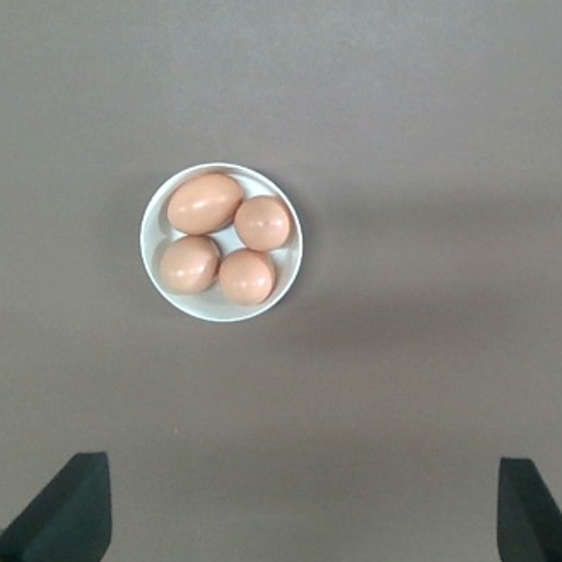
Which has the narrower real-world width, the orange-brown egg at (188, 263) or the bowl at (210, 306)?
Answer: orange-brown egg
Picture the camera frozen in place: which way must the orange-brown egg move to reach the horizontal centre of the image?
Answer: right
